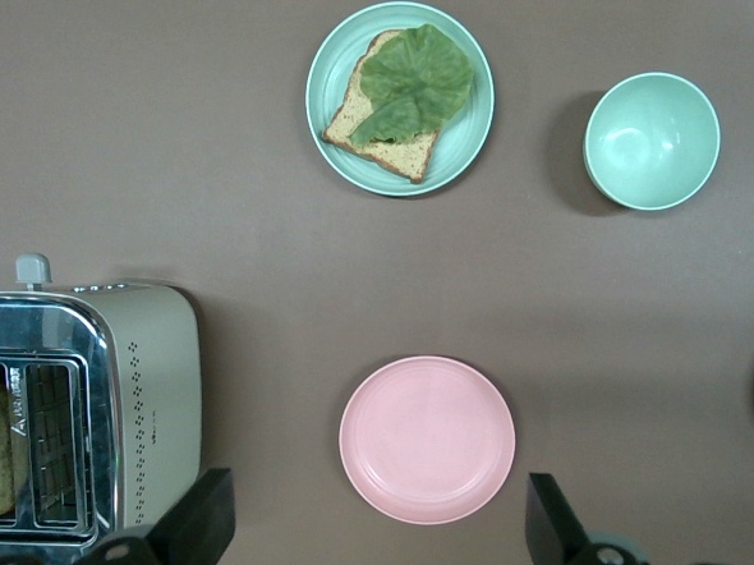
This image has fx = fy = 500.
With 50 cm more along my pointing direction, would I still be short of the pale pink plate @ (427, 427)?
no
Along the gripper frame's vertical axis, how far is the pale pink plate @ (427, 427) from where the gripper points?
10.8 cm down
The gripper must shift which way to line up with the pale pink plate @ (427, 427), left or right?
right
